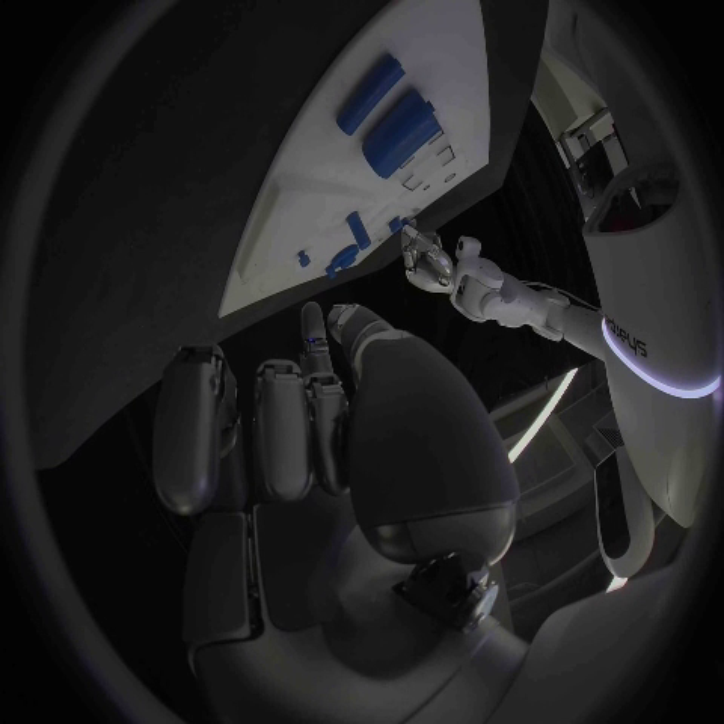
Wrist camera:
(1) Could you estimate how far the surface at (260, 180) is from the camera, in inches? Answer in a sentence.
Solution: The distance between the camera and the surface at (260, 180) comes out to 4.4 inches.
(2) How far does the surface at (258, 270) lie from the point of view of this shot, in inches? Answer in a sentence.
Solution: The z-distance from the camera to the surface at (258, 270) is 7.5 inches.
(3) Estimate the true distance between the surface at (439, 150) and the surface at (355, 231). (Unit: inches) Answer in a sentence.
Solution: Between the surface at (439, 150) and the surface at (355, 231), the distance is 4.7 inches.
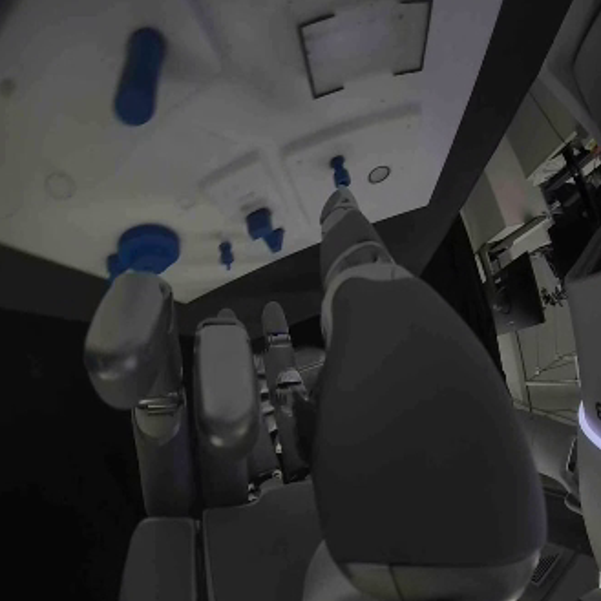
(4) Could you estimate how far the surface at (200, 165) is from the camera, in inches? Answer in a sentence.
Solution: The distance between the camera and the surface at (200, 165) comes out to 6.4 inches.
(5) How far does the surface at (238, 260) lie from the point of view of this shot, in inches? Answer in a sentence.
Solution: The z-distance from the camera to the surface at (238, 260) is 12.2 inches.
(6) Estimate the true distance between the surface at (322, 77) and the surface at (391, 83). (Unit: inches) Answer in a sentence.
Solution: Between the surface at (322, 77) and the surface at (391, 83), the distance is 2.2 inches.
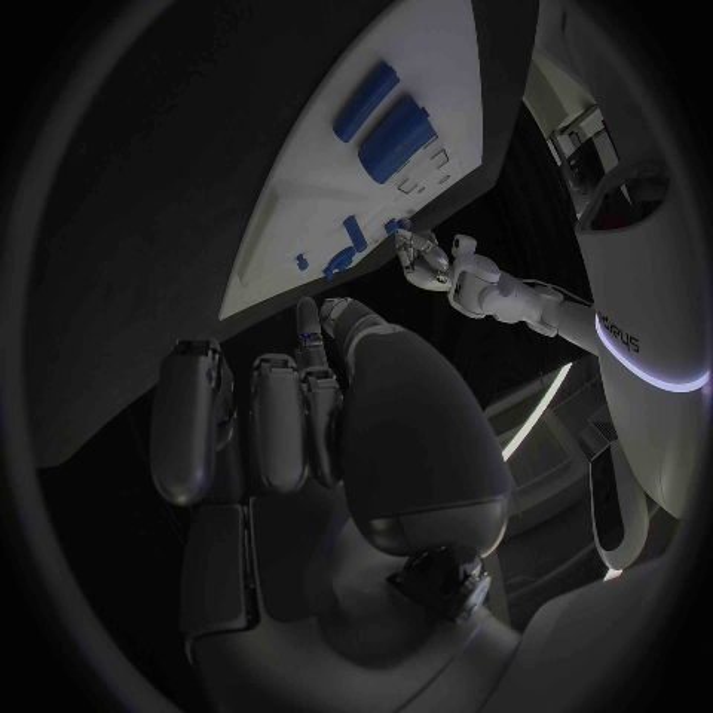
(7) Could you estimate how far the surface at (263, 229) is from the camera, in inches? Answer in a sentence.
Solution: The distance between the camera and the surface at (263, 229) comes out to 5.4 inches.
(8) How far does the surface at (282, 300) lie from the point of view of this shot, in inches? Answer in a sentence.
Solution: The z-distance from the camera to the surface at (282, 300) is 17.0 inches.
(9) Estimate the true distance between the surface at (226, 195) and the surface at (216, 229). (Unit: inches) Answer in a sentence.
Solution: Between the surface at (226, 195) and the surface at (216, 229), the distance is 1.1 inches.
